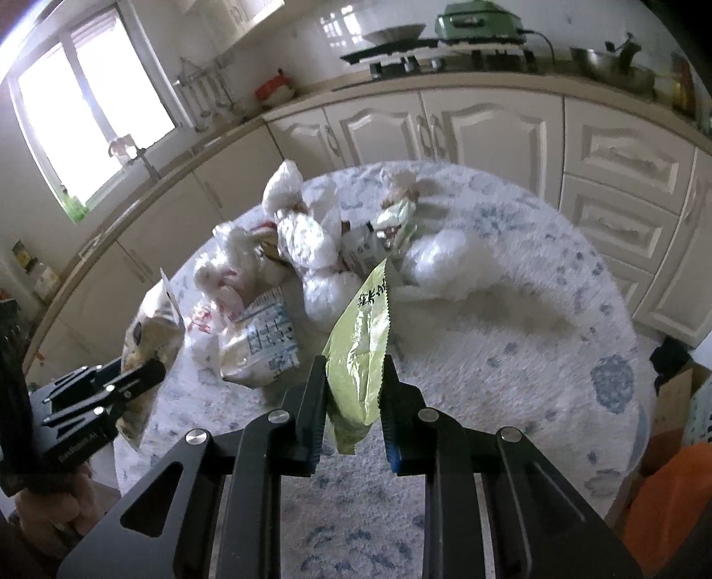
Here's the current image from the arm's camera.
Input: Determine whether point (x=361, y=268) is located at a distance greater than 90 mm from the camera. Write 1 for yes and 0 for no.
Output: 1
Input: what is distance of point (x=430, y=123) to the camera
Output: 678 mm
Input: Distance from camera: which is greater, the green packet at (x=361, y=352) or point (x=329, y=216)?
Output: point (x=329, y=216)
